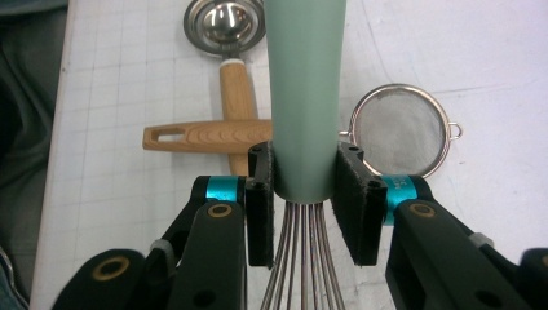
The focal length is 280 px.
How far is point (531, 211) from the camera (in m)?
0.194
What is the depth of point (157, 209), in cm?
20.3
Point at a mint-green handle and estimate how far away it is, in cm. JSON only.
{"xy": [305, 22], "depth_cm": 7.6}
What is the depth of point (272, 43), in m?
0.083
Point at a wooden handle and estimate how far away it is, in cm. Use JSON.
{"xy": [226, 137], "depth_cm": 18.1}
